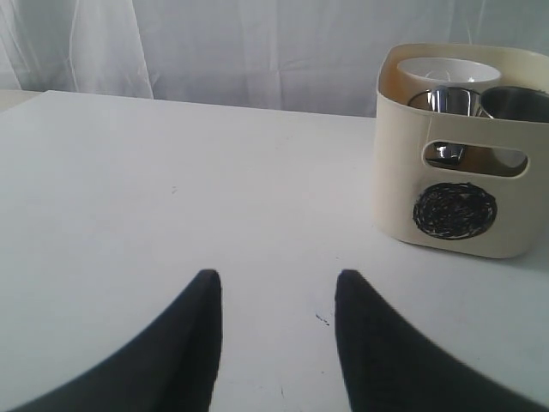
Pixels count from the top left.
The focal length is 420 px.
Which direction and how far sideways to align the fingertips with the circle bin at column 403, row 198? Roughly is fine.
12cm to the right
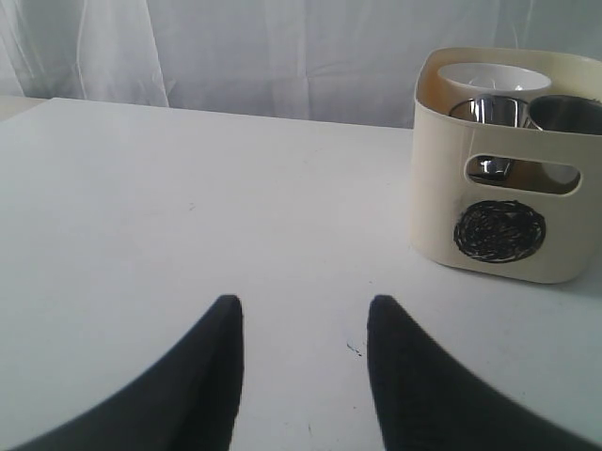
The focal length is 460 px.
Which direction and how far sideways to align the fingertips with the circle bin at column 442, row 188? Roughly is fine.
13cm to the right
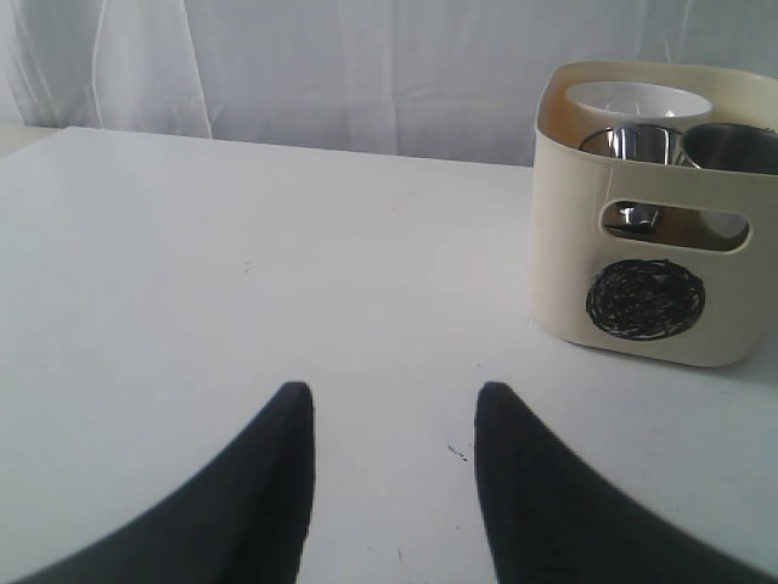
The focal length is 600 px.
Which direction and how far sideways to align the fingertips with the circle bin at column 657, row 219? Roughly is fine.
21cm to the right
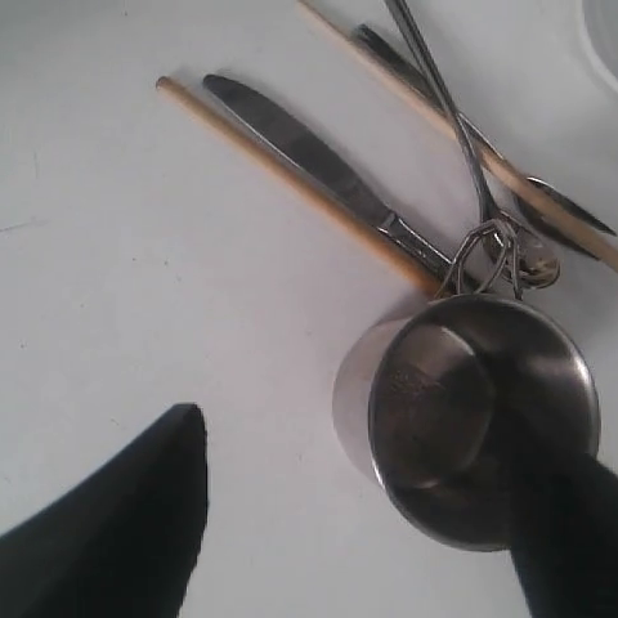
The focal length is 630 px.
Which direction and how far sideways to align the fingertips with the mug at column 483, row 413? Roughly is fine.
6cm to the right
